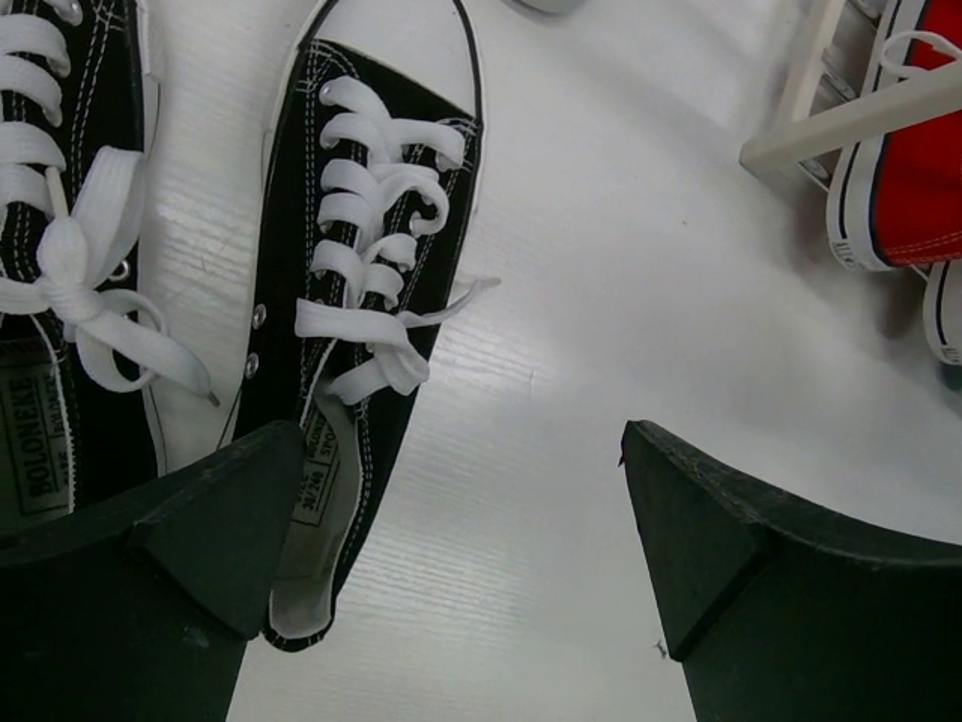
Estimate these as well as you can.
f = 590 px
### Moving straight at a fixed speed, which of the white rubber sole @ [853, 184] or the black sneaker @ [369, 196] would take the camera more seconds to touch?
the white rubber sole

### If the wrist turned the camera toward the white rubber sole @ [853, 184], would it be turning left or right?
right

### After trading the spots of the black sneaker @ [369, 196] and the red sneaker @ [893, 214], which way would the red sneaker @ [893, 214] have moved in the picture, right or left?
left

### Moving at the same steady speed straight from the camera, which could the gripper reach last, the black sneaker @ [369, 196] or the red sneaker @ [893, 214]?
the red sneaker

### Looking through the wrist camera, on which side of the gripper would you not find the white rubber sole @ [853, 184]: left or right?
left

